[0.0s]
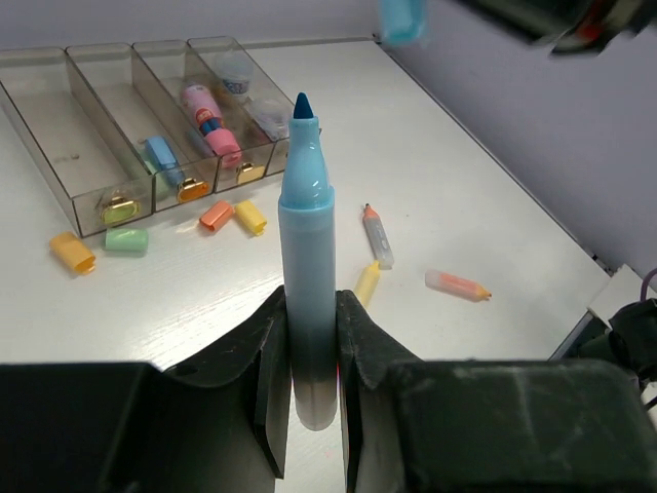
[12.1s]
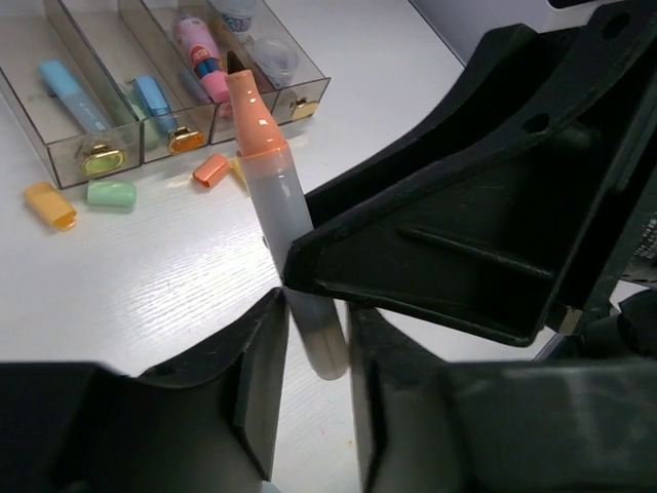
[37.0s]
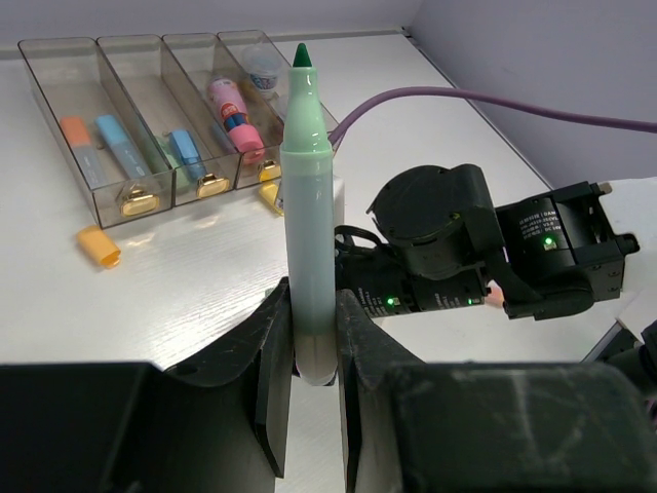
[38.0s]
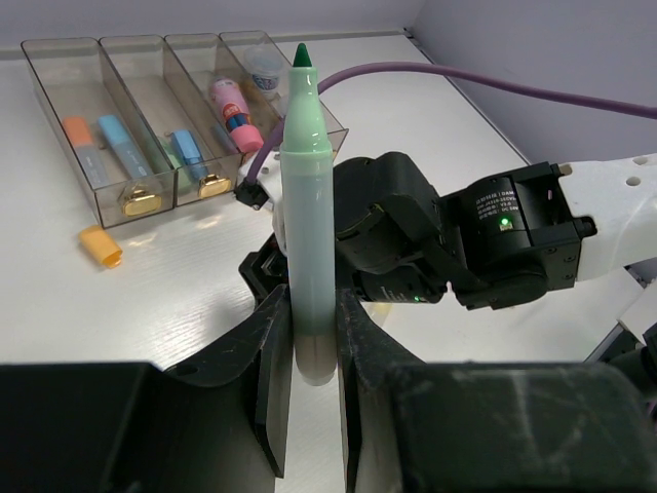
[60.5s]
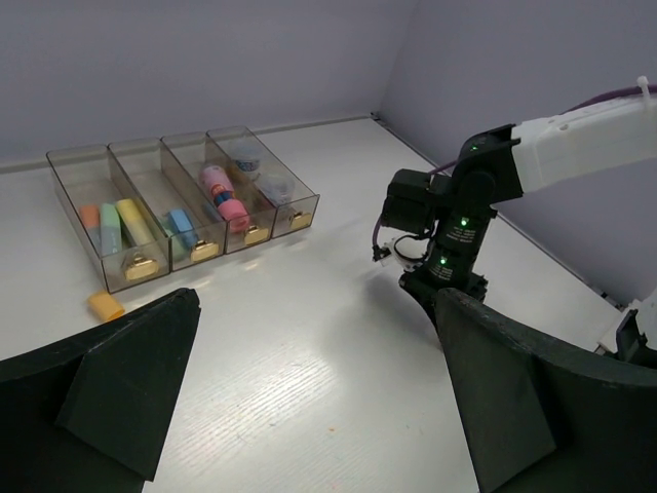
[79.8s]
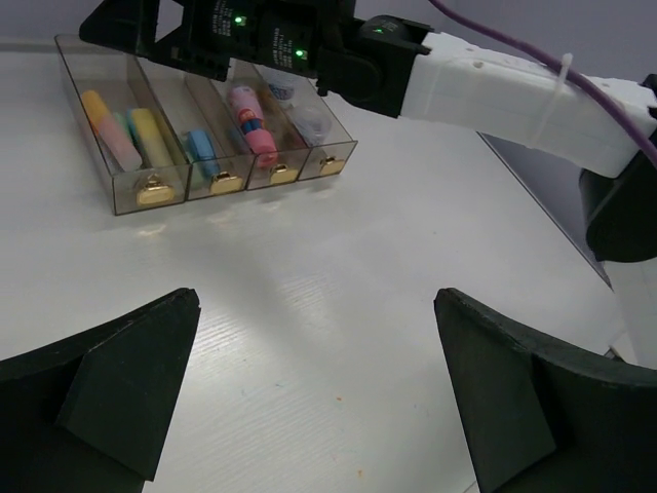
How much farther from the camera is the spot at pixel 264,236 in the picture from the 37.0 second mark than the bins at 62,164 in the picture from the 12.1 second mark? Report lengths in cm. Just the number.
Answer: 13.2
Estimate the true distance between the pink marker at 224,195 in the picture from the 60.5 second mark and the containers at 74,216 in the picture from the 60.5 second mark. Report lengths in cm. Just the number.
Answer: 19.6
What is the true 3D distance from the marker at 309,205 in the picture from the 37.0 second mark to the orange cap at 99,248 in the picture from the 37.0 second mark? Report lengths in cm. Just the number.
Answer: 35.2
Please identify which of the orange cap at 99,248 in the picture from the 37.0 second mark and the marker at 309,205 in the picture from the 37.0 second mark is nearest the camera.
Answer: marker
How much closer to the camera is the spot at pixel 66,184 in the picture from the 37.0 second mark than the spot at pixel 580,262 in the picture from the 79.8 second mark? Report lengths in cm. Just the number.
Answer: 29.9
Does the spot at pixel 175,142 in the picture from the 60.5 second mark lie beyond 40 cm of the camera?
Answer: Yes.
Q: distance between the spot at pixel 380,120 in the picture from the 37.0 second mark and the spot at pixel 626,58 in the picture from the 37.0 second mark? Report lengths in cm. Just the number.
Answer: 40.9
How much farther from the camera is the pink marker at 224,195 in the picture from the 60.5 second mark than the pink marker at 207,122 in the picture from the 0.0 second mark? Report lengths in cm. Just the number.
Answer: 8.5
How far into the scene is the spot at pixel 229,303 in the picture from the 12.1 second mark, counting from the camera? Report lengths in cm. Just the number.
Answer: 38.4
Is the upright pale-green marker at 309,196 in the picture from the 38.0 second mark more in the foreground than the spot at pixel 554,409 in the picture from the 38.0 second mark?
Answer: No.
